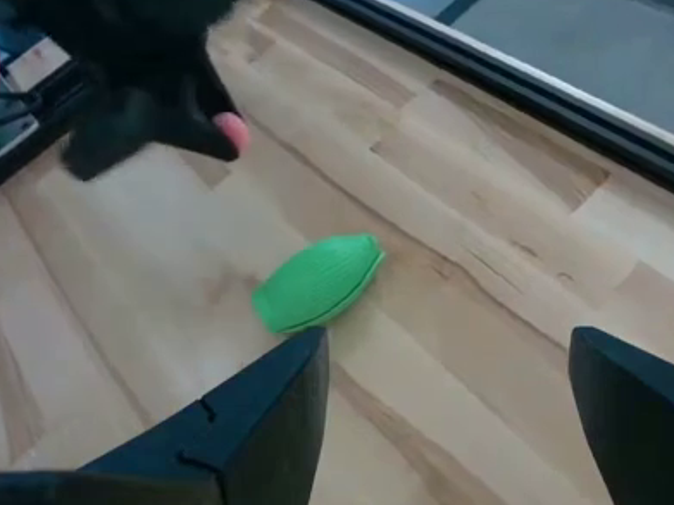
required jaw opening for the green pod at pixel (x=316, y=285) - 4.7 centimetres
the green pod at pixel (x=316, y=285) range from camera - 35.6 centimetres
